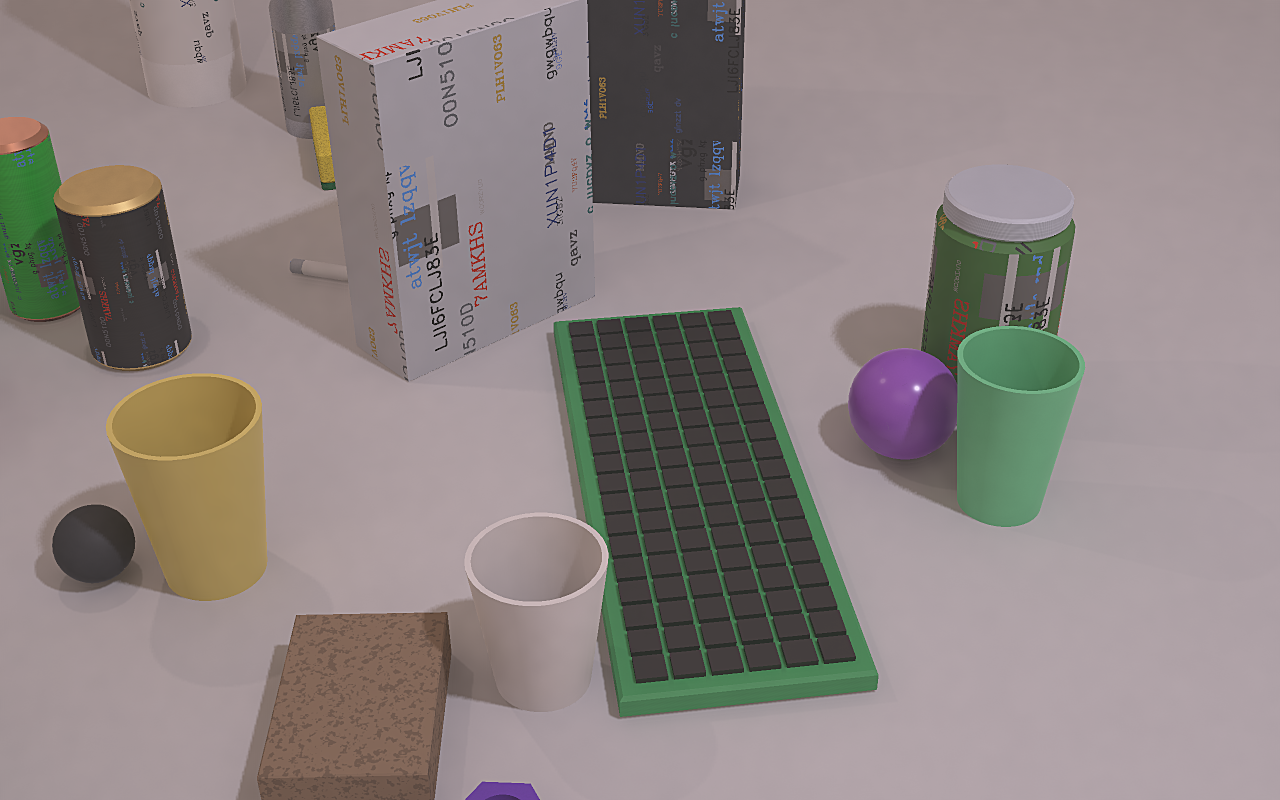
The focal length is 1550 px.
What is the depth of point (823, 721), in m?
0.761
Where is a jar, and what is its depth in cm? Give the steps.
Pixel: (997, 256)
Endpoints: (930, 267), (1065, 283)
Span in the image = √((1065 − 930)² + (283 − 267)²) = 136 px
Physical span ≈ 7.9 cm
Distance from the camera = focal length × physical span ÷ span in the image = 1550 × 7.9 ÷ 136 = 90.0 cm
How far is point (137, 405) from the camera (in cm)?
82.0
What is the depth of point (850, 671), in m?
0.770
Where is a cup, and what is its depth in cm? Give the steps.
Pixel: (542, 633)
Endpoints: (515, 706), (543, 513)
Span in the image = √((543 − 515)² + (706 − 513)²) = 195 px
Physical span ≈ 9.6 cm
Distance from the camera = focal length × physical span ÷ span in the image = 1550 × 9.6 ÷ 195 = 76.3 cm
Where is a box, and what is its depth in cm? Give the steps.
Pixel: (461, 173)
Endpoints: (338, 201), (591, 168)
Span in the image = √((591 − 338)² + (201 − 168)²) = 255 px
Physical span ≈ 17.2 cm
Distance from the camera = focal length × physical span ÷ span in the image = 1550 × 17.2 ÷ 255 = 104.5 cm
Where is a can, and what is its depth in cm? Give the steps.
Pixel: (124, 266)
Endpoints: (101, 167), (150, 368)
Span in the image = √((150 − 101)² + (368 − 167)²) = 207 px
Physical span ≈ 13.3 cm
Distance from the camera = focal length × physical span ÷ span in the image = 1550 × 13.3 ÷ 207 = 99.6 cm
